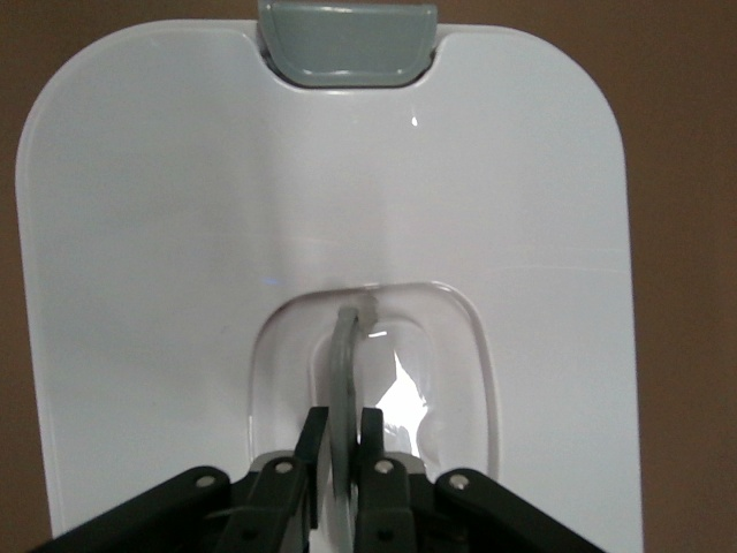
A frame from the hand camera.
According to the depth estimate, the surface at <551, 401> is 192 millimetres from the camera.
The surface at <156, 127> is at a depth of 152 millimetres.
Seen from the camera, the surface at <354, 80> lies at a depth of 159 millimetres.
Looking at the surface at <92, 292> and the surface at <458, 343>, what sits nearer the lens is the surface at <92, 292>.
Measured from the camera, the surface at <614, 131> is 182 millimetres away.
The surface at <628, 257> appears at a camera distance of 191 millimetres.
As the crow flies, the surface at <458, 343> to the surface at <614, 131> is 109 millimetres.
